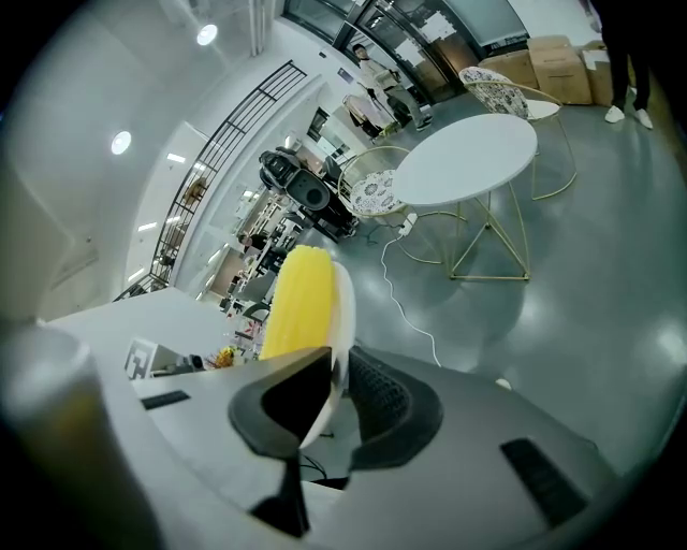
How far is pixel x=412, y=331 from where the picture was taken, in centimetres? About 89.3 centimetres from the camera.
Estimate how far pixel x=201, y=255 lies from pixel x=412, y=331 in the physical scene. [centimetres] That's roughly 555.2 centimetres.
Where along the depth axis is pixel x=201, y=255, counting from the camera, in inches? Roughly 154.1 inches from the viewpoint.
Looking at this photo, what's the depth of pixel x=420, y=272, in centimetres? 105.1 centimetres or so.
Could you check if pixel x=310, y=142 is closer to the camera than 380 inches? yes
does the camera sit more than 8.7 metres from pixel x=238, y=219 no
